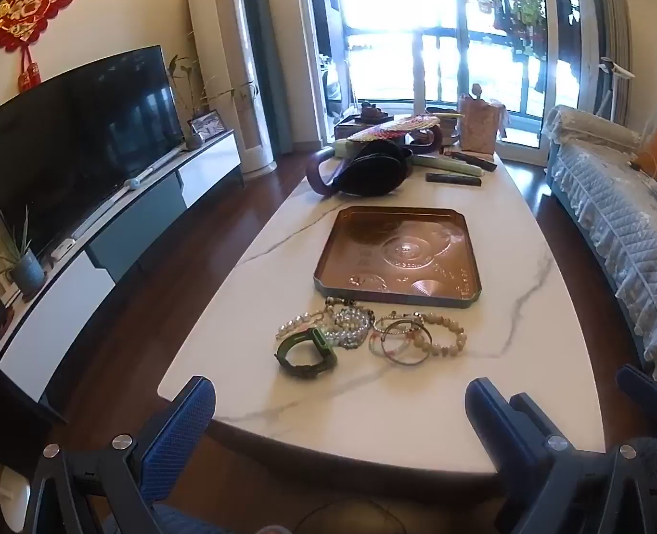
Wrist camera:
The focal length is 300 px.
Question: Give the depth of pixel 299,91 relative to the camera.
Answer: 2035 mm

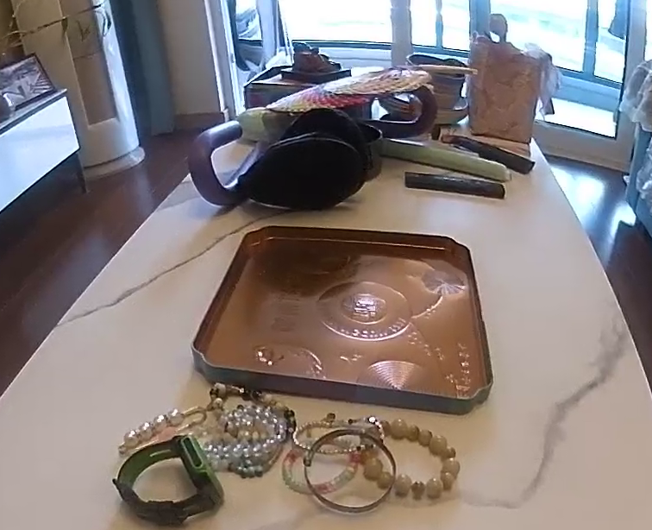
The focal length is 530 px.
Question: Give the depth of pixel 591,293 relative to the camera.
Answer: 567 mm

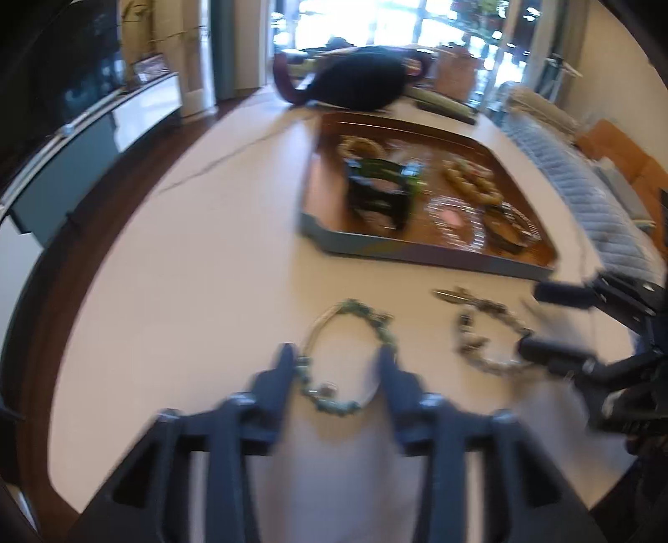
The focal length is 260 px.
Question: Give the depth of pixel 437,320 relative to the camera.
Answer: 152 mm

